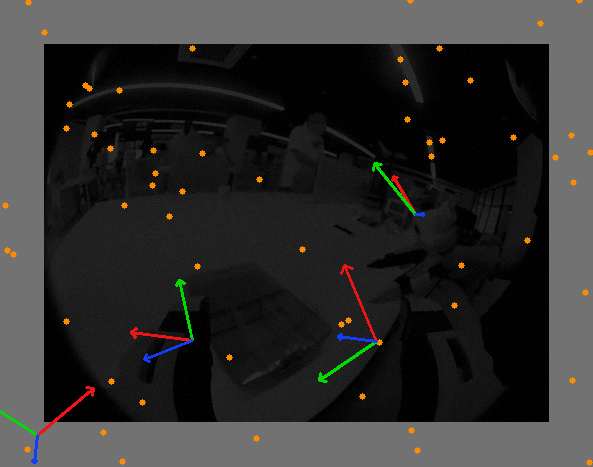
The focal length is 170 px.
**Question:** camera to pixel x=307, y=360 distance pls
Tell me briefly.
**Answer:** Pixel x=307, y=360 sits about 19.9 cm away.

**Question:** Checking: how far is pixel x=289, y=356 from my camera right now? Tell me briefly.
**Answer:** The camera is 16.3 cm from pixel x=289, y=356.

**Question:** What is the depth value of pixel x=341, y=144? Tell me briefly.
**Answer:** Roughly 496.5 cm.

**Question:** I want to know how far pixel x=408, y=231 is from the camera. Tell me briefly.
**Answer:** The camera is 113.4 cm from pixel x=408, y=231.

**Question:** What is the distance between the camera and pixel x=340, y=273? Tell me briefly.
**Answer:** It's about 45.1 cm away.

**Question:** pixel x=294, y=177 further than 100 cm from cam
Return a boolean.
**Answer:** true

